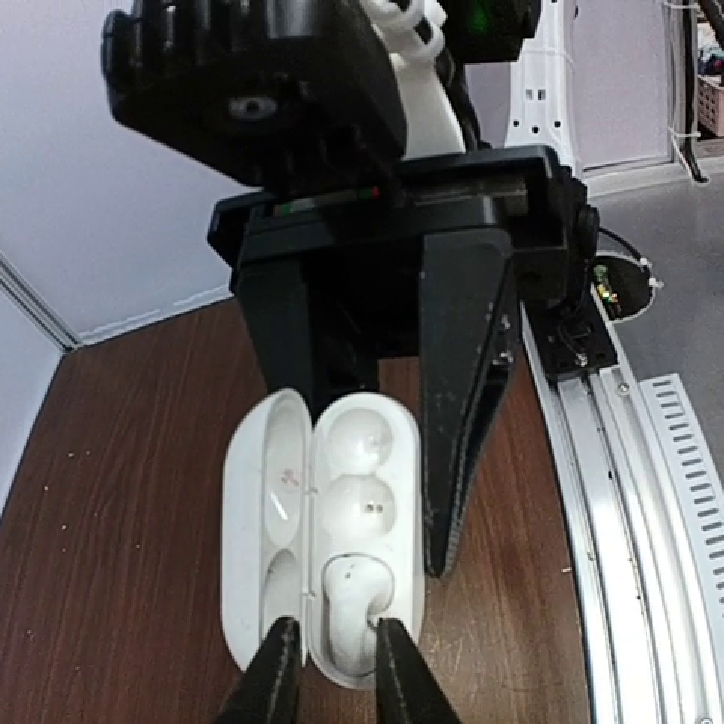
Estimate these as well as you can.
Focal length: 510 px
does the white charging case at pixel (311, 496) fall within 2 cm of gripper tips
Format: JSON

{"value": false}

